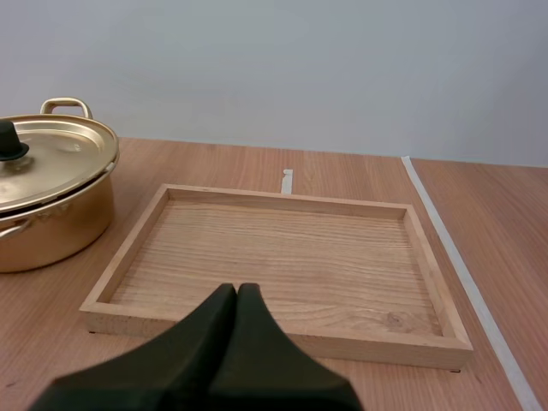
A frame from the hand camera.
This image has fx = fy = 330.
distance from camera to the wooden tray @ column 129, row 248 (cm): 26.9
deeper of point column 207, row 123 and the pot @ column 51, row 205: point column 207, row 123
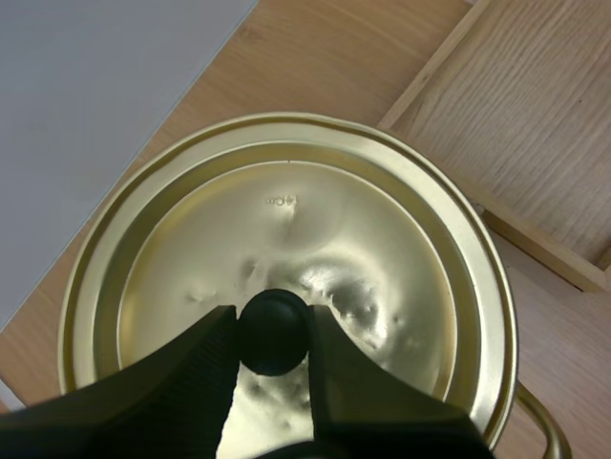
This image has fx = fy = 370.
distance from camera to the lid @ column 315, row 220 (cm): 15.3
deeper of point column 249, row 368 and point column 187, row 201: point column 187, row 201
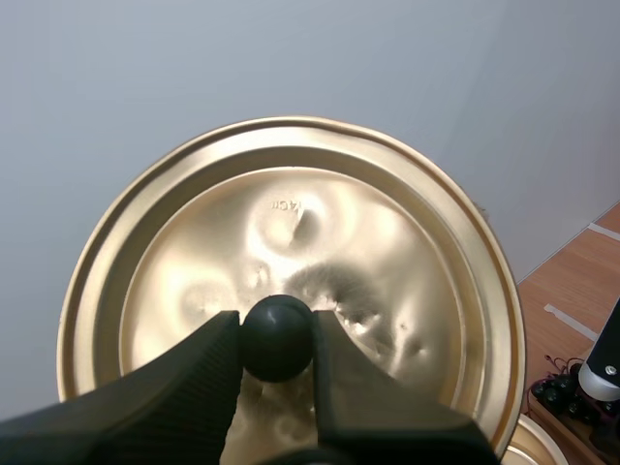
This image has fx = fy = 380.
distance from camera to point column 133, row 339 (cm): 15.3
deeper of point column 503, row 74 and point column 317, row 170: point column 503, row 74
